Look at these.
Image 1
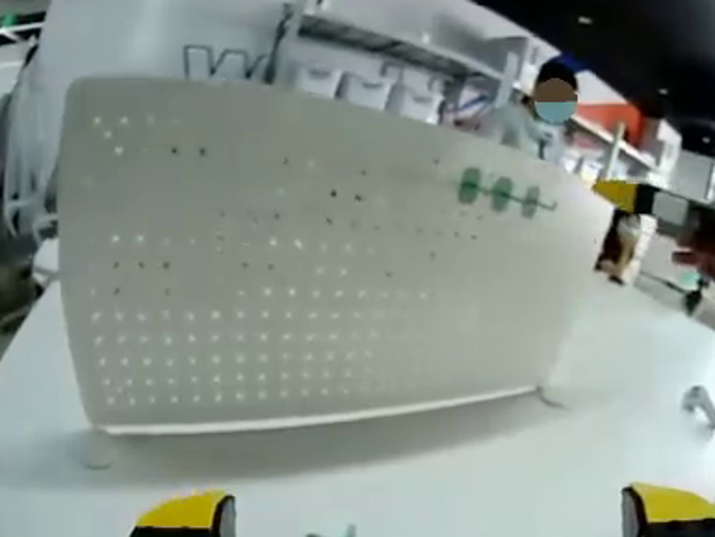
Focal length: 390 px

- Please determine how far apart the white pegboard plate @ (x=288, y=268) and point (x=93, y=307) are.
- 20.6 centimetres
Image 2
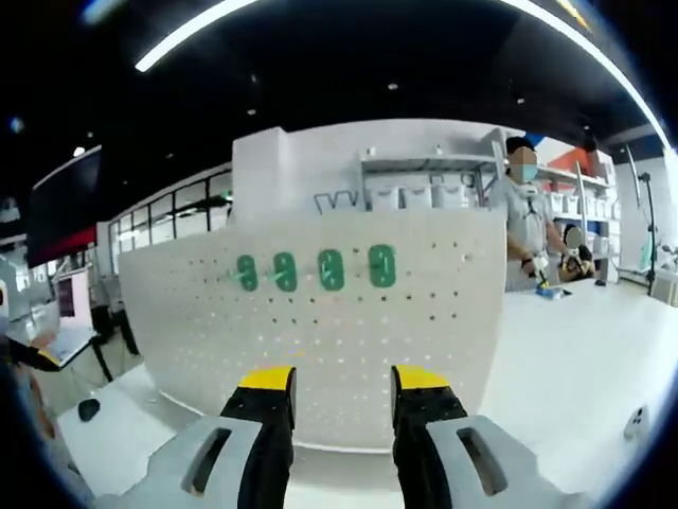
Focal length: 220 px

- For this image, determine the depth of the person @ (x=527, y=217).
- 102.0 centimetres
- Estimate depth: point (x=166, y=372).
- 33.2 centimetres
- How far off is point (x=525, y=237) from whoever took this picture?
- 104.9 centimetres
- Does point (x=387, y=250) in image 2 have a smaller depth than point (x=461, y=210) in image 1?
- yes
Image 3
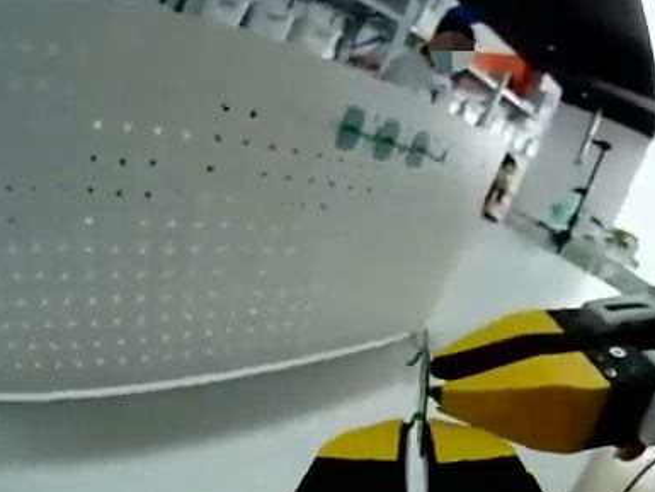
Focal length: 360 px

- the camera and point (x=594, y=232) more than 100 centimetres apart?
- yes
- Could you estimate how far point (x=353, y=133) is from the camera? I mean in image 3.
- 34.8 centimetres
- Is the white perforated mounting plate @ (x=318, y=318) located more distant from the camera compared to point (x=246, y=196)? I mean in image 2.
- no
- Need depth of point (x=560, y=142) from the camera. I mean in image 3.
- 431.6 centimetres
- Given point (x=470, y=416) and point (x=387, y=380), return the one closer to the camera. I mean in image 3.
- point (x=470, y=416)
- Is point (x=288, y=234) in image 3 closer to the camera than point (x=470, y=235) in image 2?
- no
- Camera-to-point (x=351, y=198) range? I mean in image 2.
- 264.1 centimetres
